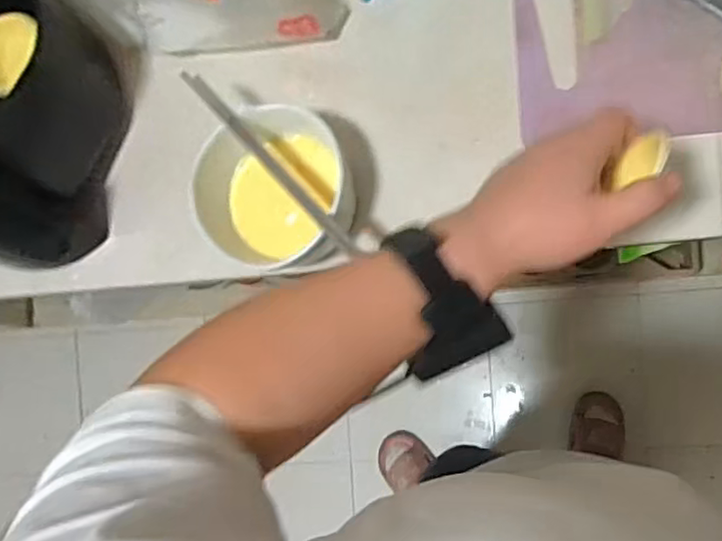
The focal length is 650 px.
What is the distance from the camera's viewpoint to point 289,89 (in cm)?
60.9

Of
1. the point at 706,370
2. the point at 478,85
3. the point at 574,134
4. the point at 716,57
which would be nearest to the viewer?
the point at 574,134

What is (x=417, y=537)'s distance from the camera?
219 millimetres

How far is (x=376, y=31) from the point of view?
59.7cm

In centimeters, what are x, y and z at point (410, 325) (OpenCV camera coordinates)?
(2.9, 3.1, 35.1)

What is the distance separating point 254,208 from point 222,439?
31.2cm

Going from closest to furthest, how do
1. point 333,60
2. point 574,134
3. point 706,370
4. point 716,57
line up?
point 574,134 < point 716,57 < point 333,60 < point 706,370

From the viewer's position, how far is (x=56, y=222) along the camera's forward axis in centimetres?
64.0

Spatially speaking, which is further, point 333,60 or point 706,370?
point 706,370

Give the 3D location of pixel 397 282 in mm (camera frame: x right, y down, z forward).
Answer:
(22, 7, 348)

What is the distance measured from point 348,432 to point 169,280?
0.790 metres

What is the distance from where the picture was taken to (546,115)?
52.4 cm

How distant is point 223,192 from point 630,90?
1.090 ft

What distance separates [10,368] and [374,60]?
1532 mm

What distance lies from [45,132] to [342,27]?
25.0 centimetres

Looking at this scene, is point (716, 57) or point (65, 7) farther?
point (65, 7)

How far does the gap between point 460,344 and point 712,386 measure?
0.965 metres

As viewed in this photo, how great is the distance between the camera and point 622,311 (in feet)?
3.920

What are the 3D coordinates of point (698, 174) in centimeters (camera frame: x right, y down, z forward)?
(26.7, -7.8, 48.2)

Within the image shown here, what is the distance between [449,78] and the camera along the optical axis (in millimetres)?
563

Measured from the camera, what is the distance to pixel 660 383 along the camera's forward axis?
1.169 meters

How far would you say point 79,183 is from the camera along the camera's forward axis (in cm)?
64.1

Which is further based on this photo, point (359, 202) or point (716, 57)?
point (359, 202)
